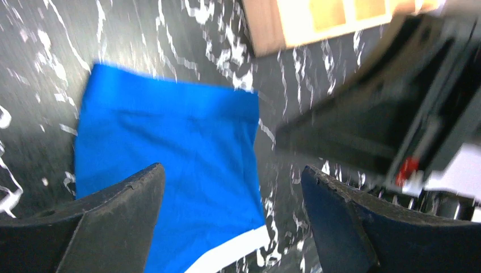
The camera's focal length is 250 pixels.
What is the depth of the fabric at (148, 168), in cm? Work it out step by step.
Physical size ~ 17.6 cm
Opposite edges: (75, 168), (256, 168)
Apparent size = 256 - 75 = 181 px
Depth = focal length * physical size / apparent size = 250 * 17.6 / 181 = 24.3 cm
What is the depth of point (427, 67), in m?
0.127
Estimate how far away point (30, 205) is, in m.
0.175
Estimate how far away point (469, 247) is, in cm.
4.6
